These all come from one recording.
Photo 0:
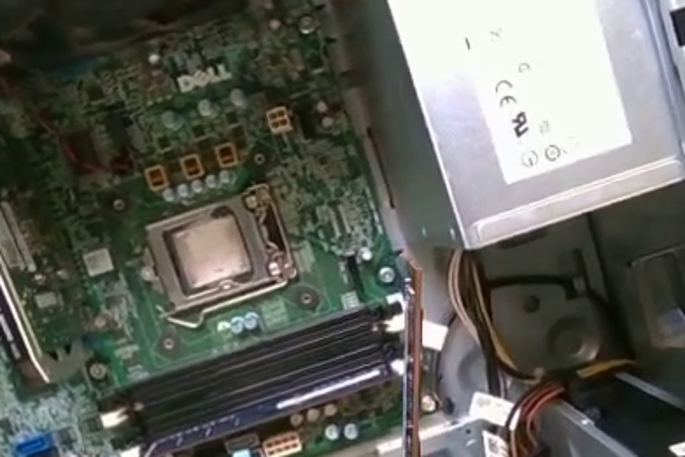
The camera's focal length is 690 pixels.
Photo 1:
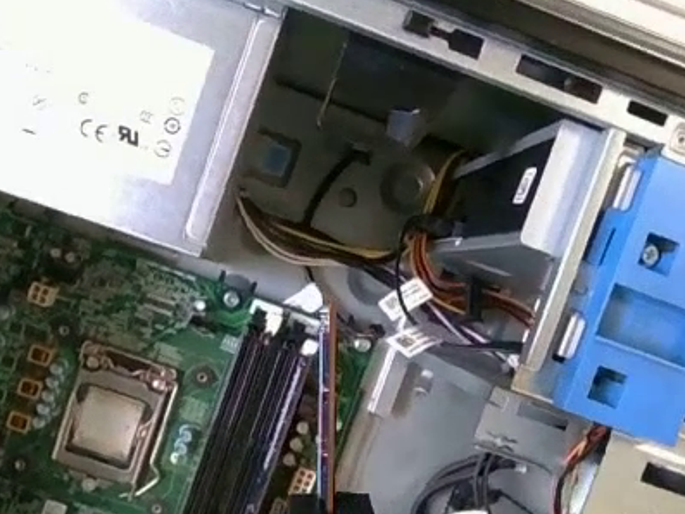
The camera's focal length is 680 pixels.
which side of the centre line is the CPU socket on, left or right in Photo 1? left
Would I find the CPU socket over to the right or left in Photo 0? left
